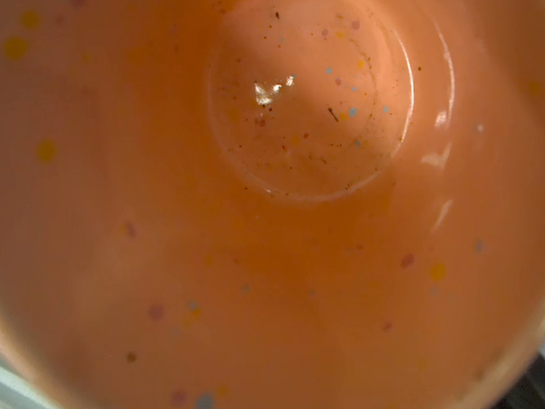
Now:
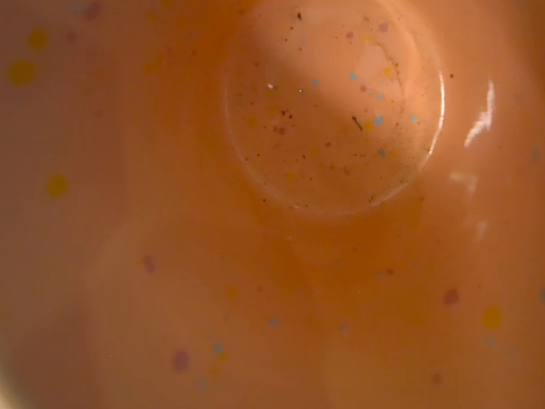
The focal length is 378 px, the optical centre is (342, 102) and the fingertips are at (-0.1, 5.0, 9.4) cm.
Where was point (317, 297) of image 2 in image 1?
[290, 269]
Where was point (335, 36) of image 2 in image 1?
[311, 33]
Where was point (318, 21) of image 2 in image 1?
[295, 19]
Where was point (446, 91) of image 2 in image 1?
[415, 83]
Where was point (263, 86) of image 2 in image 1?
[245, 80]
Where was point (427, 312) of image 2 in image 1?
[386, 276]
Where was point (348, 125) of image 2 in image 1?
[324, 116]
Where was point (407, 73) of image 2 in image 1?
[378, 67]
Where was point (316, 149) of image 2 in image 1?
[295, 140]
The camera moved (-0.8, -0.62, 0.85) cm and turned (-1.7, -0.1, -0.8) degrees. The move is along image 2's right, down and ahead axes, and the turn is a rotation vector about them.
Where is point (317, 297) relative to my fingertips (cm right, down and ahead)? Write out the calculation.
Match in image 1: (290, 269)
Lens distortion: small
With the camera's turn undone = (290, 269) rotated by (1.7, 0.1, 0.8) degrees = (289, 255)
Parallax in y = 255 - 297 = -42 px
Pixels from centre = 255 - 102 = 153 px
Depth = (focal length * move down - pixels from centre * move ahead) / parallax = (378 * (-0.62) - 153 * 0.85) / (-42) = (-234.36 - 130.05) / (-42) = -364.41 / (-42) = 8.7 cm
Right of the camera ~ -0.6 cm
Down from the camera ~ 4.2 cm
Offset = (right, down, depth) - fingertips = (-0.6, 4.2, 8.7) - (-0.1, 5.0, 9.4) = (-0.5, -0.8, -0.7) cm
Between the fingers? maybe
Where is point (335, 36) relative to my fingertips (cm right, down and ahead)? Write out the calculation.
Match in image 1: (311, 33)
Lens distortion: small
With the camera's turn undone = (311, 33) rotated by (1.7, 0.1, 0.8) degrees = (313, 21)
Parallax in x = 313 - 335 = -22 px
Pixels from centre = 313 - 342 = -29 px
Depth = (focal length * move right - pixels from centre * move ahead) / parallax = (378 * (-0.8) - (-29) * 0.85) / (-22) = (-302.4 - (-24.65)) / (-22) = -277.75 / (-22) = 12.6 cm
Right of the camera = (x - centre x) * depth / focal length = (335 - 342) * 12.6 / 378 = -0.2 cm
Down from the camera = (y - centre y) * depth / focal length = (36 - 102) * 12.6 / 378 = -2.2 cm
Offset = (right, down, depth) - fingertips = (-0.2, -2.2, 12.6) - (-0.1, 5.0, 9.4) = (-0.1, -7.2, 3.2) cm
Between the fingers? no
